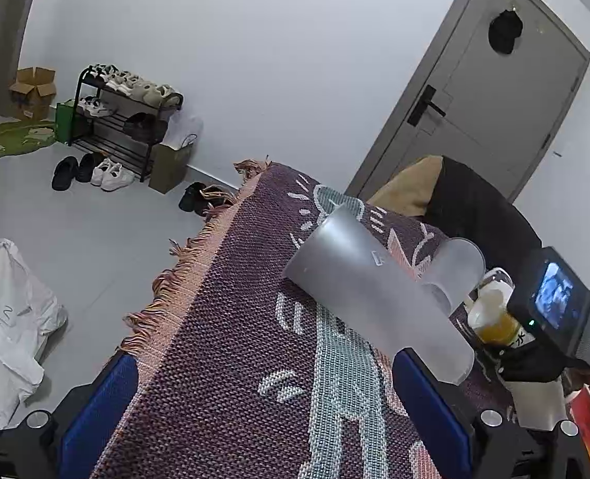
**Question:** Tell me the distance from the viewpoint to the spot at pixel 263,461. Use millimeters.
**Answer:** 149mm

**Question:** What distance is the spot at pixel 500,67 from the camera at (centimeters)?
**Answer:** 124.8cm

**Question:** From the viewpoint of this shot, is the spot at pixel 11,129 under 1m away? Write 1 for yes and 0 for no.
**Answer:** 0

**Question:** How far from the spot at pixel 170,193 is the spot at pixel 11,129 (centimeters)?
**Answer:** 130.9cm

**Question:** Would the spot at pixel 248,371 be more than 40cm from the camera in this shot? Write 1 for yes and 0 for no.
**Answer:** 0

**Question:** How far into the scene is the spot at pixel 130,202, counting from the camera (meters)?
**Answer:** 1.455m

